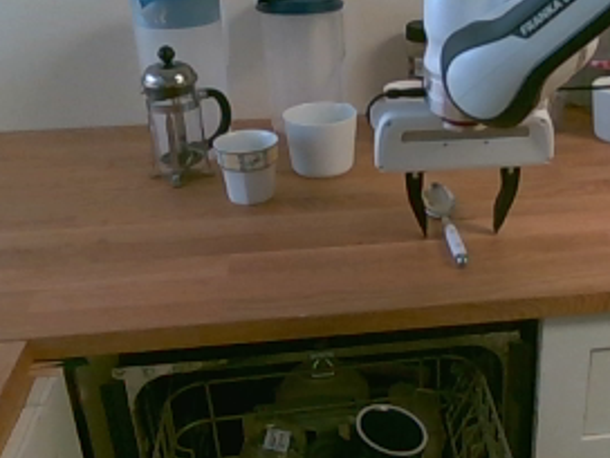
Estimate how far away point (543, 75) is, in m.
0.76
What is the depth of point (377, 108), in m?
0.97
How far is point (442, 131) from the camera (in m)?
0.98
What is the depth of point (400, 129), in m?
0.97
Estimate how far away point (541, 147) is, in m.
0.99
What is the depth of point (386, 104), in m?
0.97
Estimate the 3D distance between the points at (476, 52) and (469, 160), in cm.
23.5
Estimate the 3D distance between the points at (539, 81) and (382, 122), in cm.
24.4
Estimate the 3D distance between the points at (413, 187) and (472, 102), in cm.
24.5
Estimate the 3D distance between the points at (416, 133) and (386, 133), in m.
0.03
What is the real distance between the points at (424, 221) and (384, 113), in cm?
15.2
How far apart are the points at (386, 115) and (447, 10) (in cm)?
14.3
